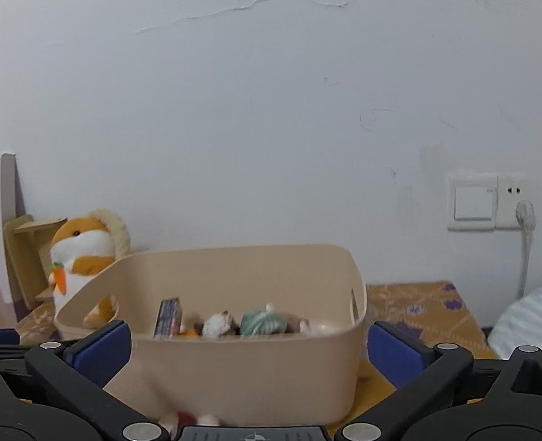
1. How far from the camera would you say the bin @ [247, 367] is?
The depth is 10.7 inches.
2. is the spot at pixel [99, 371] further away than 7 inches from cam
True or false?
False.
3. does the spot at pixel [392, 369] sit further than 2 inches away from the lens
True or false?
True.
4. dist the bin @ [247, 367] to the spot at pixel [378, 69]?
My estimate is 17.4 inches.
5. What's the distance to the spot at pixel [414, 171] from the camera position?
Roughly 21.0 inches.
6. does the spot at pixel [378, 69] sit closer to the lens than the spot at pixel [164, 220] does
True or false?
True.
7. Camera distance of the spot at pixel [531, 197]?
It's 20.1 inches away.
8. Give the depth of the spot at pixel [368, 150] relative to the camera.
It's roughly 21.1 inches from the lens.
